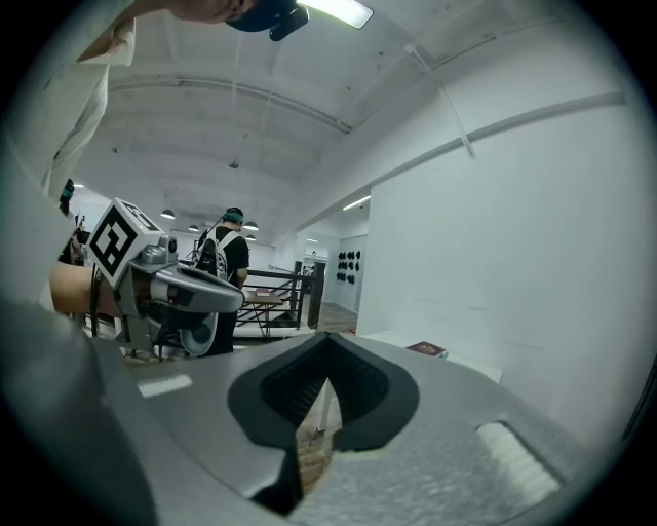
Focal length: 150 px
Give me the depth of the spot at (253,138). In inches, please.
approx. 93.7 inches

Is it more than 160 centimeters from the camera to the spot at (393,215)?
no

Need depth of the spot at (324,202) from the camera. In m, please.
approx. 2.414 meters

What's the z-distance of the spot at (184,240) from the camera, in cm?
approx. 502.2 centimeters

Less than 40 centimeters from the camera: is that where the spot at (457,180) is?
no

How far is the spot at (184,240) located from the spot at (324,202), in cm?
approx. 644.6 centimeters

